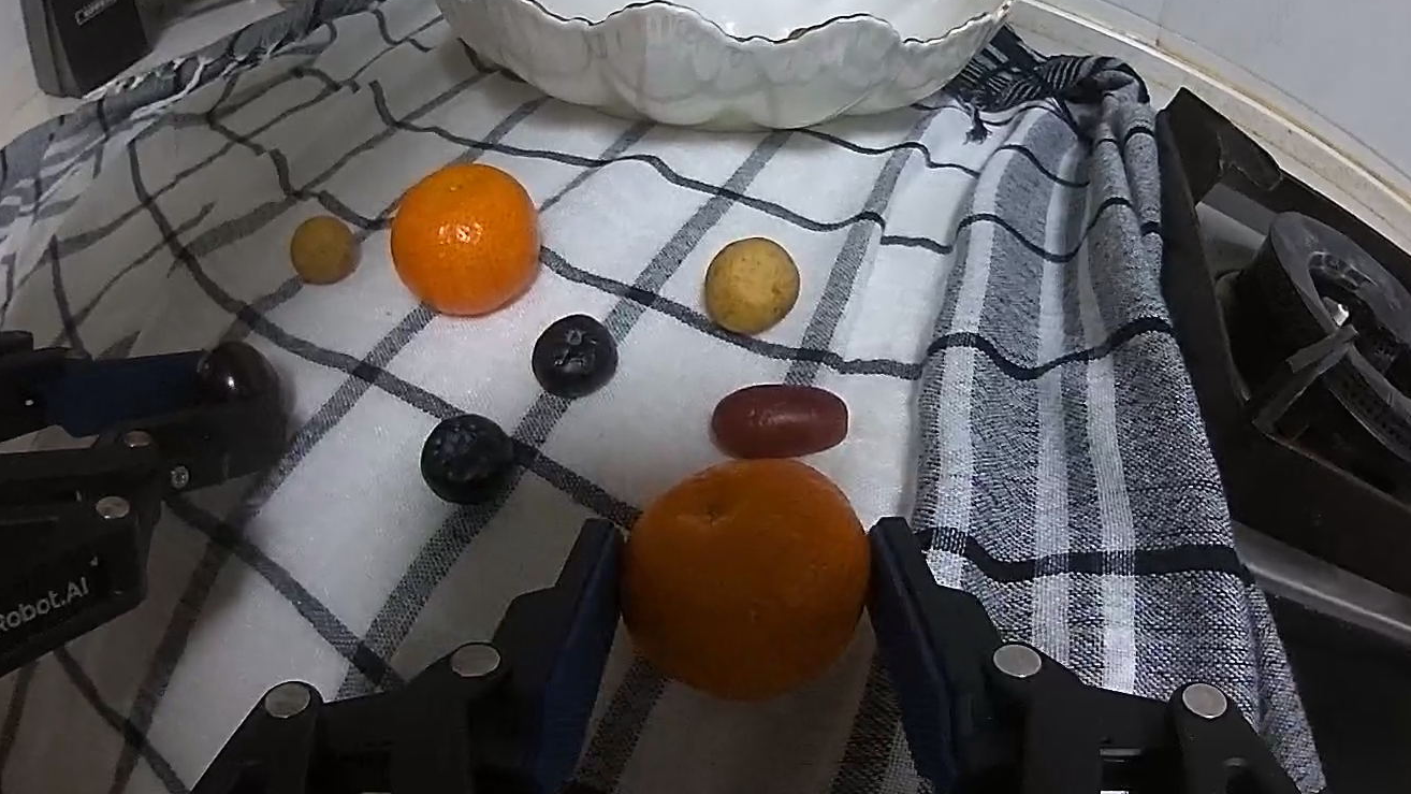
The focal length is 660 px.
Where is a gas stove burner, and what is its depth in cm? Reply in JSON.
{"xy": [1304, 269], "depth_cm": 17.2}
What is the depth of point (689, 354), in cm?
18.1
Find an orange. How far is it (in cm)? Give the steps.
Position in the image: (743, 568)
Opposite edges: (623, 579), (867, 579)
Apparent size = 867 − 623 = 244 px
Physical size ≈ 4.1 cm
Depth = focal length × physical size / apparent size = 660 × 4.1 / 244 = 11.1 cm
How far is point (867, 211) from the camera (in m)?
0.223
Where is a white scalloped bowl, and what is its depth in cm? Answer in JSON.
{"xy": [737, 11], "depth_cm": 35.2}
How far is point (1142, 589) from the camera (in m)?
0.121
